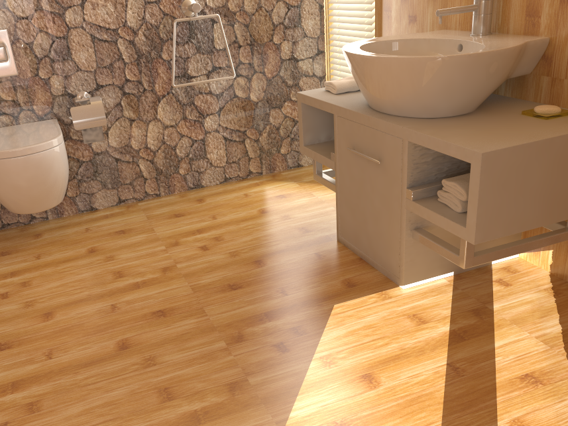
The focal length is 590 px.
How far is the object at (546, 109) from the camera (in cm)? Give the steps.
Edge pixels: (533, 110), (561, 110)
Actual span ≈ 8.5 cm
Apparent span = 561 - 533 = 28 px
Depth = focal length * actual span / apparent span = 590 * 8.5 / 28 = 179.1 cm
